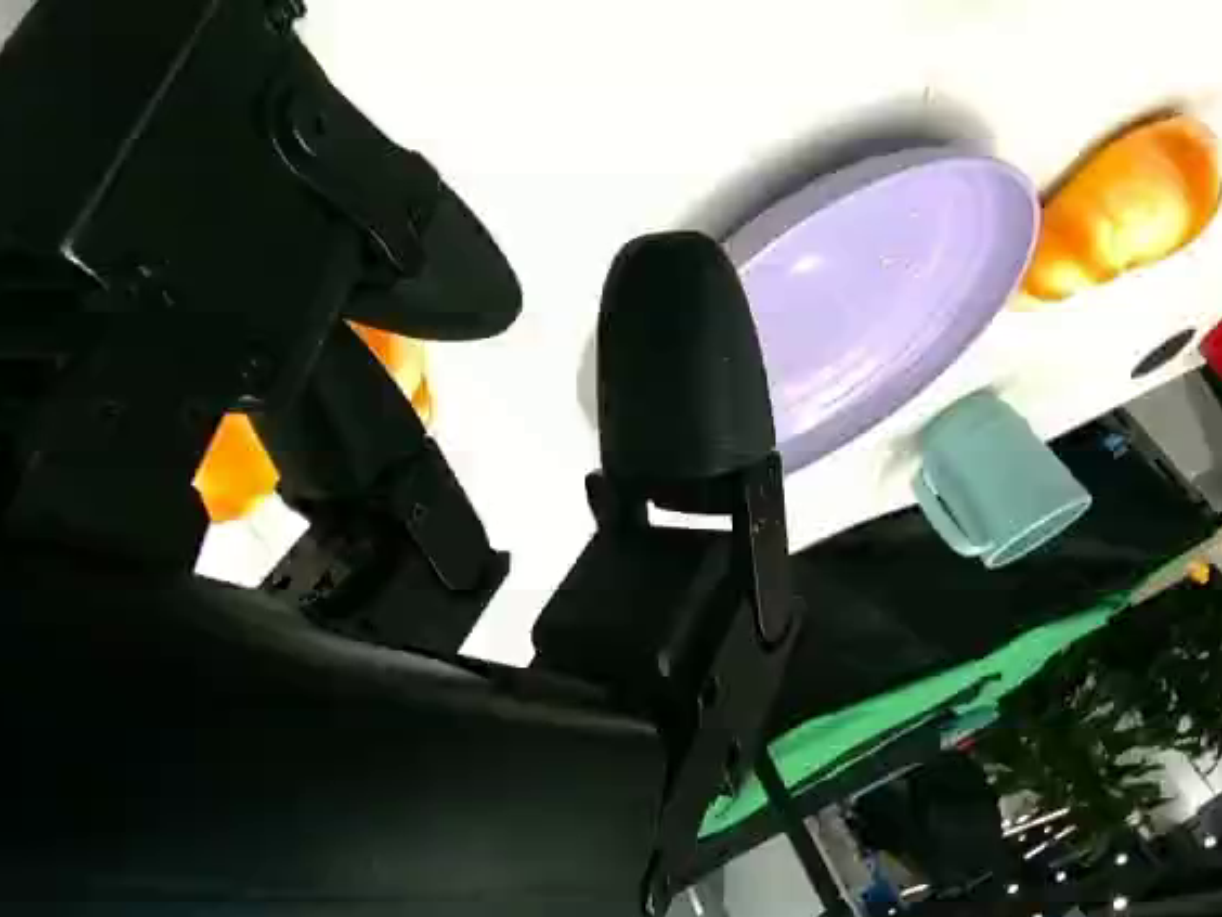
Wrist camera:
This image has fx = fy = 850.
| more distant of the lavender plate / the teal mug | The teal mug |
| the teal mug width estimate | 116 millimetres |
